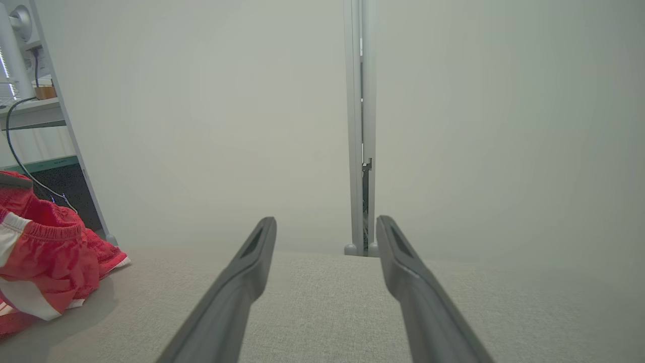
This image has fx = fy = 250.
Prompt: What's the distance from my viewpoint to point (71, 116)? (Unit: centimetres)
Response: Maybe 81.3 centimetres.

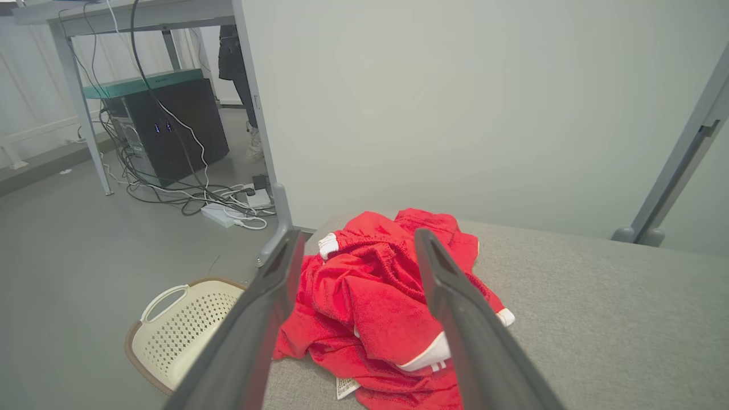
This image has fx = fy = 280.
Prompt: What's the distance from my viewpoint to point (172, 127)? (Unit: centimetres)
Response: Maybe 147.6 centimetres.

